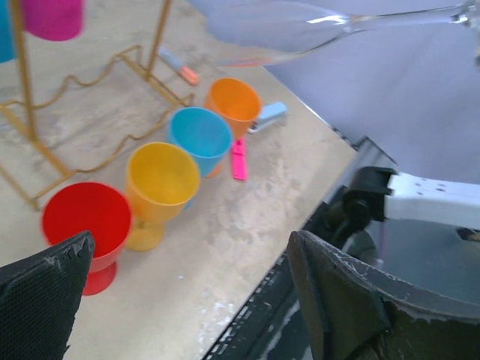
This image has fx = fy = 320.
**Relative to the hand, does the red cup at pixel (88, 206) fall on the left or right?**
left

**Relative to the hand, does the yellow goblet at pixel (161, 172) fall on the left or right?**
left

**Moving forward 130 millimeters along where it's aimed, does the hand stay short of the yellow goblet at pixel (161, 172)?**
yep

**how far is the blue cup at pixel (199, 131) away from the gripper tips
(in mm) Number only.**
325

